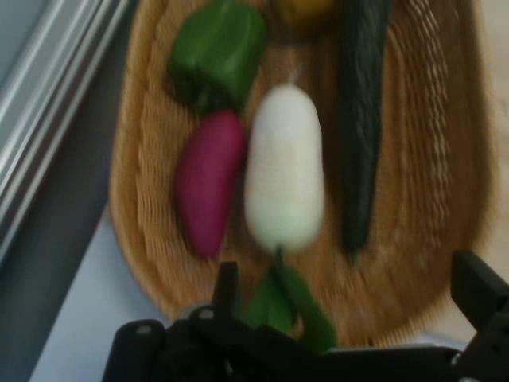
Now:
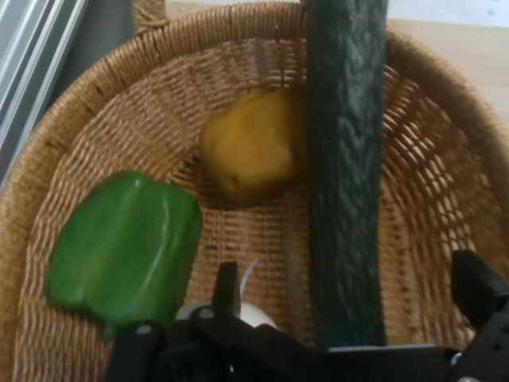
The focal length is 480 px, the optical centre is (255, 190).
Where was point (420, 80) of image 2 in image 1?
out of view
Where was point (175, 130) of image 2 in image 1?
out of view
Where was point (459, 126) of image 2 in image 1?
out of view
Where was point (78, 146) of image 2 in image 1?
out of view
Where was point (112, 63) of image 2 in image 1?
out of view
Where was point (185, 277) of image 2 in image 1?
[255, 68]
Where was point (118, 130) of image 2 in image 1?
out of view
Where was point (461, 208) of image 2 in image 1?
[441, 36]
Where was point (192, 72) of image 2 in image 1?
out of view
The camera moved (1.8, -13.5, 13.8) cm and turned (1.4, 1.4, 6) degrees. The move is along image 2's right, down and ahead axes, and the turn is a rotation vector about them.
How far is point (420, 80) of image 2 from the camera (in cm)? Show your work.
Match in image 1: out of view, so can't triangulate
Estimated depth ≈ 25.3 cm
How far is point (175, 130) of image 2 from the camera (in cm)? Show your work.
Match in image 1: out of view, so can't triangulate
Estimated depth ≈ 31.1 cm
